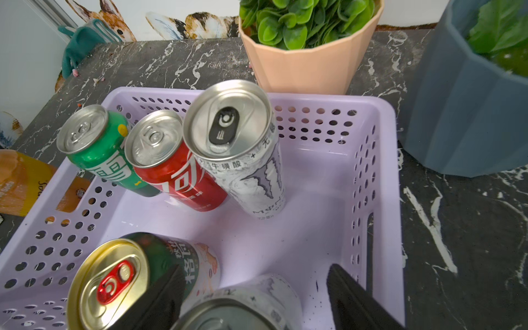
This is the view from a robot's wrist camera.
Query: what correction lines the end effector up with the green can @ [94, 132]? horizontal and vertical
Use centimeters. Leave out the unit. Count right and down as positive.
Result: (-15.8, -3.6)
Query: Which side would I find the green-and-gold can @ [127, 264] on relative to my fingers, left or right?
Result: left
Query: hmm, the slim silver can @ [230, 127]... left of my hand or right?
Result: left
